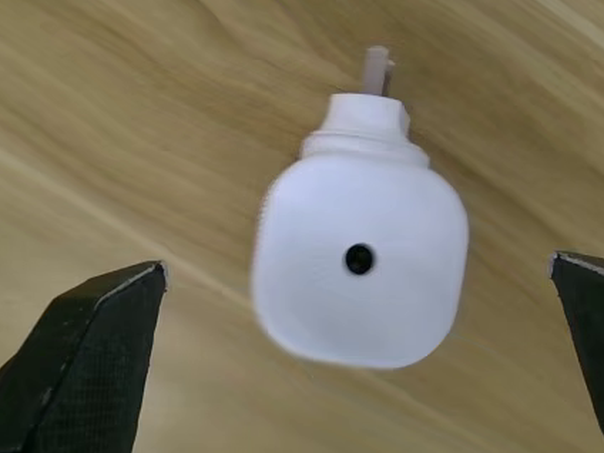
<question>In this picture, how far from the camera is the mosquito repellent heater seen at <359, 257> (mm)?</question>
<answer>126 mm</answer>
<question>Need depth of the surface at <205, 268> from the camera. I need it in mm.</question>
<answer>184 mm</answer>
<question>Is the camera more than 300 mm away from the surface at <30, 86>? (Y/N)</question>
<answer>N</answer>
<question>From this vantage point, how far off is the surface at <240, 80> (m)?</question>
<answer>0.180 m</answer>
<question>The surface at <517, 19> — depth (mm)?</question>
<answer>186 mm</answer>
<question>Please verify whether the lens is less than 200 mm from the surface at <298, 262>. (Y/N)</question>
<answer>Y</answer>
